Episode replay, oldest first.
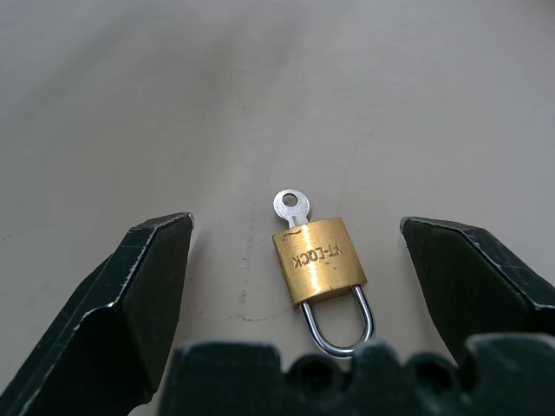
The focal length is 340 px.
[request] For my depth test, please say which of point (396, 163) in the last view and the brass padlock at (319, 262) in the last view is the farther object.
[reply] Probably point (396, 163) in the last view.
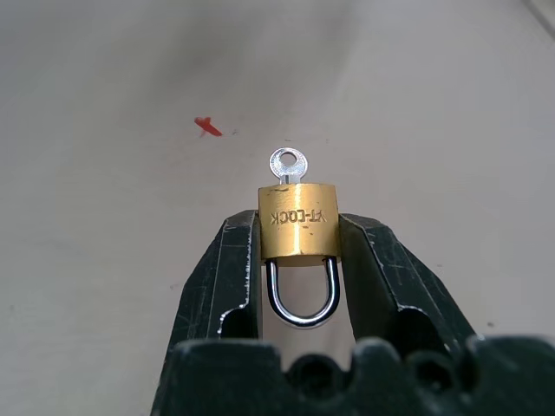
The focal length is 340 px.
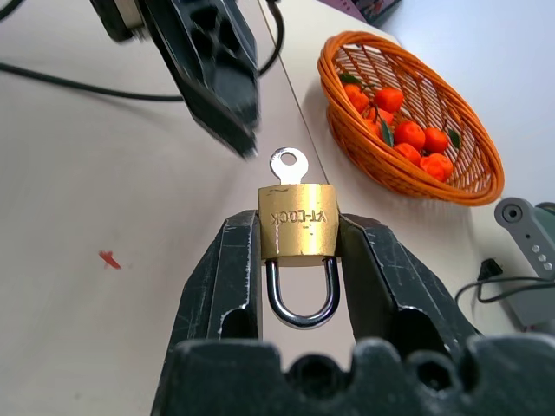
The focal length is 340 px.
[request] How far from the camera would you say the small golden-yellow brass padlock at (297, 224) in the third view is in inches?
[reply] 3.7in from the camera.
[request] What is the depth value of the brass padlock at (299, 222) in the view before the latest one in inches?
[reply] 3.7in from the camera.
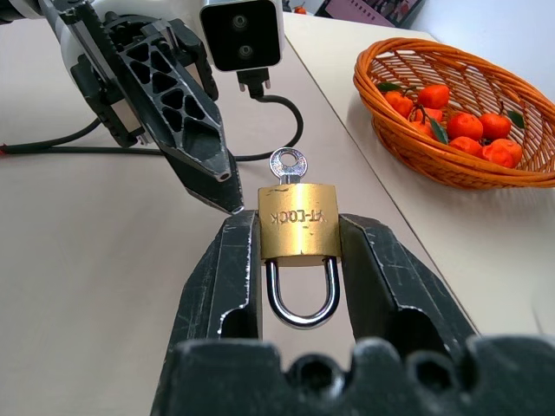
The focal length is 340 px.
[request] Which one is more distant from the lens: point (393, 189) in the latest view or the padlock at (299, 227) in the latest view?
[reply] Point (393, 189) in the latest view, I'd say.
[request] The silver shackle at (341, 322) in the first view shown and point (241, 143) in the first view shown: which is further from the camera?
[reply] I'd go with point (241, 143) in the first view shown.
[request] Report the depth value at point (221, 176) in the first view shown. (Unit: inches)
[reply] I'd say 4.9in.
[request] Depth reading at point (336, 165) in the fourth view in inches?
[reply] Somewhere near 14.8in.
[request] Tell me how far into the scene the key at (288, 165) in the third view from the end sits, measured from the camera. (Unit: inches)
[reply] That's 4.5in.
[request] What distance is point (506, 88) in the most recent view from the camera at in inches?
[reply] Around 18.7in.
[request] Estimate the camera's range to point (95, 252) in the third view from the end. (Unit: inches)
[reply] Somewhere near 5.0in.
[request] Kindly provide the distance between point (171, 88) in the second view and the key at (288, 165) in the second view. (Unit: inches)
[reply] Somewhere around 3.6in.
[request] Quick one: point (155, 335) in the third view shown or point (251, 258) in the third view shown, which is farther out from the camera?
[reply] Point (155, 335) in the third view shown, it's more distant.
